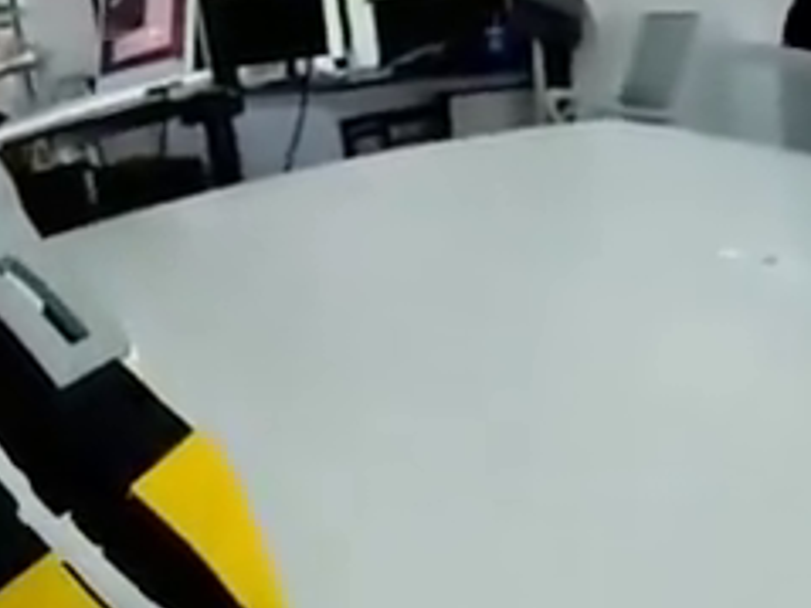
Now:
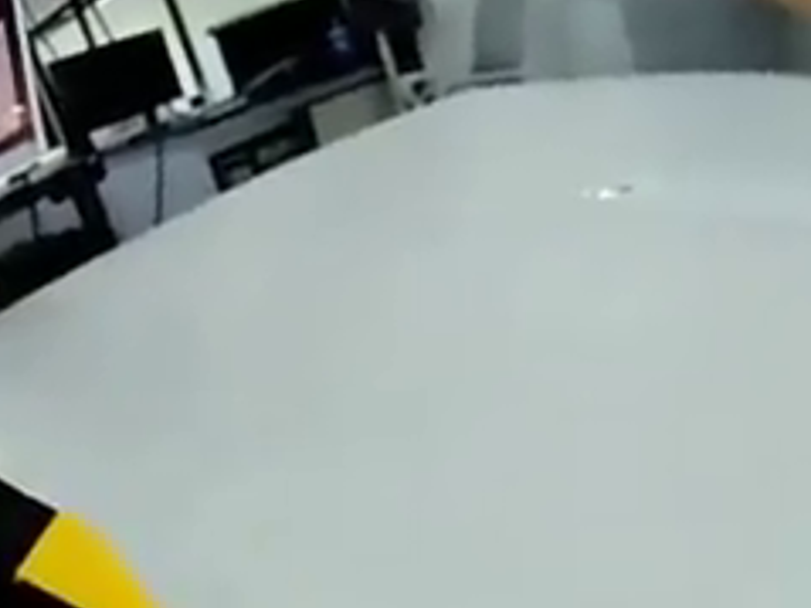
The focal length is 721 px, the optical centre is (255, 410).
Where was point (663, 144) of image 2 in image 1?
[810, 227]
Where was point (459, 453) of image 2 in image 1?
[573, 488]
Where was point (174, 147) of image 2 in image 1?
[314, 102]
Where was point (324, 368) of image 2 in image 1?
[444, 362]
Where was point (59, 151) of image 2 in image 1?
[204, 74]
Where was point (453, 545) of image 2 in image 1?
[552, 584]
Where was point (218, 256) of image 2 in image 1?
[346, 219]
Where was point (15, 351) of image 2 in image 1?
[118, 263]
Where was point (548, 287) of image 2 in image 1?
[682, 340]
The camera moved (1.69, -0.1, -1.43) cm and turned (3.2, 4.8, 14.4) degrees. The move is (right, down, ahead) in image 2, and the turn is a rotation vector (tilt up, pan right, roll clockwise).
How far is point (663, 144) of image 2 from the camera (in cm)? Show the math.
Same point in image 1: (810, 227)
Lens distortion: too large to triangulate
Depth by eye ≈ 41.0 cm
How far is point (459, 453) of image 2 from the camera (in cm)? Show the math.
Same point in image 1: (573, 488)
Lens distortion: too large to triangulate
Depth by eye ≈ 21.3 cm
